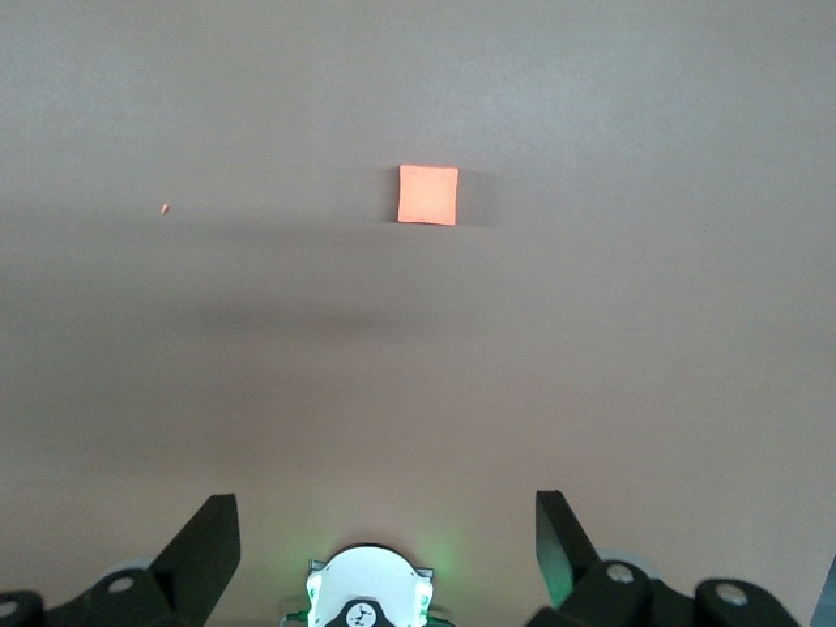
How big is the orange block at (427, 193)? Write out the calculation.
Actual size ≈ 5.8 cm
Edges: (426, 222), (429, 166)
Size in pixels = √((429 - 426)² + (222 - 166)²) = 56 px
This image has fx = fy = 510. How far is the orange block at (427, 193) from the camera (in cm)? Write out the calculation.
Distance from the camera = focal length × actual size / size in pixels = 510 × 5.8 / 56 = 52.8 cm
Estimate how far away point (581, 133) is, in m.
0.569
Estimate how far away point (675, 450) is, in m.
0.690
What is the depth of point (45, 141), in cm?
58.7
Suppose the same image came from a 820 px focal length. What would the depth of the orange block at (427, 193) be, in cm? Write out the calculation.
Distance from the camera = focal length × actual size / size in pixels = 820 × 5.8 / 56 = 84.9 cm
